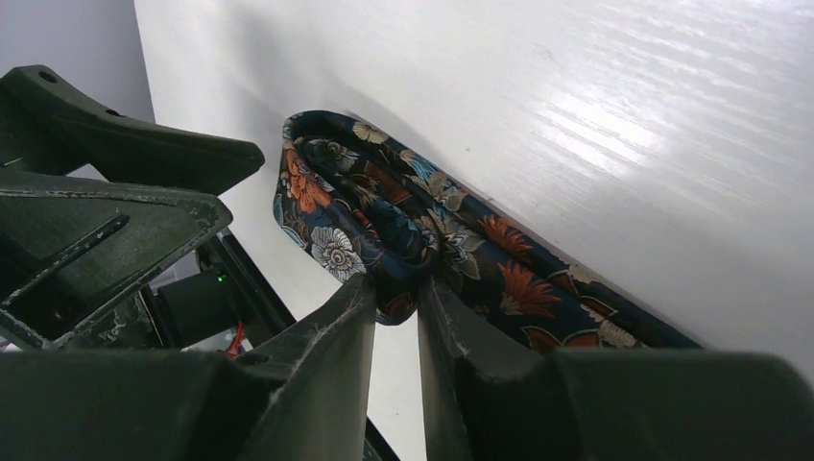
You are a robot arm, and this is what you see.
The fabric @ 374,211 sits 0.026 m from the gripper's fingertips.
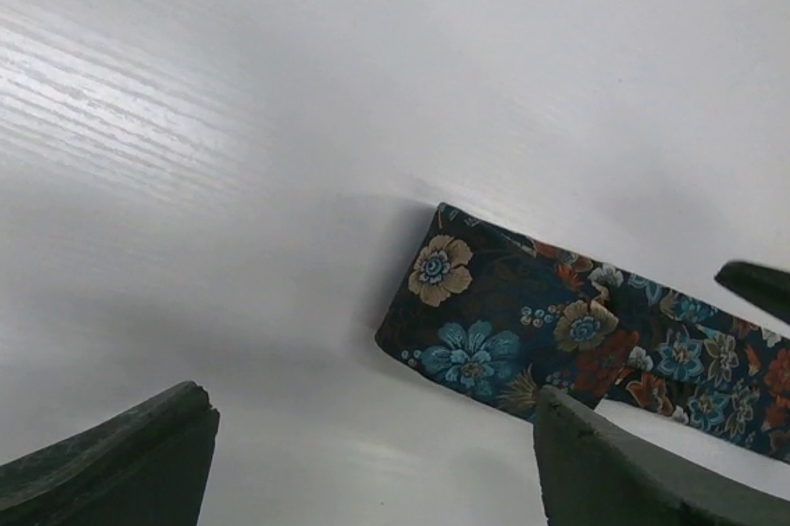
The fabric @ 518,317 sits 0.069 m from the gripper's fingertips.
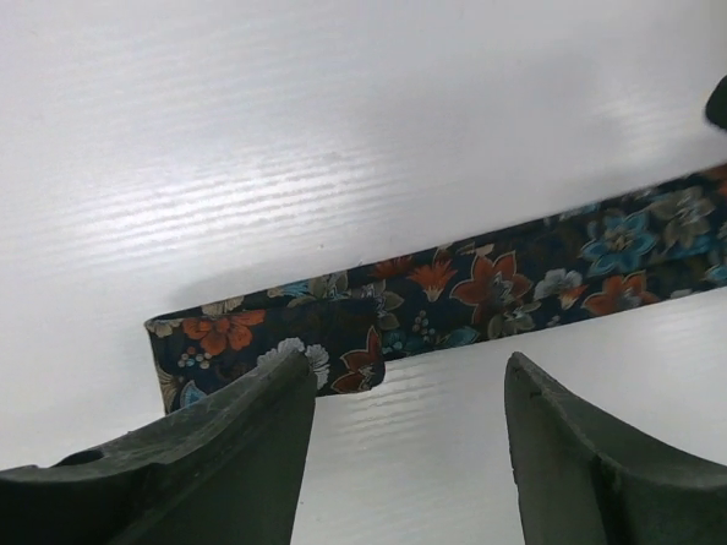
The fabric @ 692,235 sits 0.175 m from the gripper's fingertips.
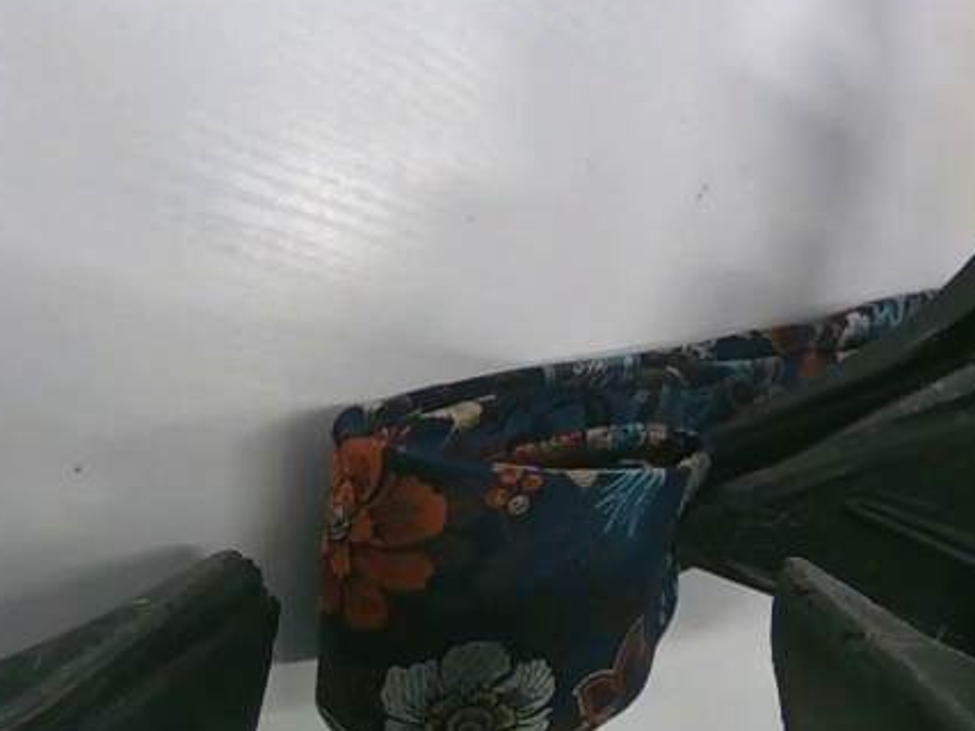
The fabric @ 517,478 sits 0.016 m from the gripper's fingertips.
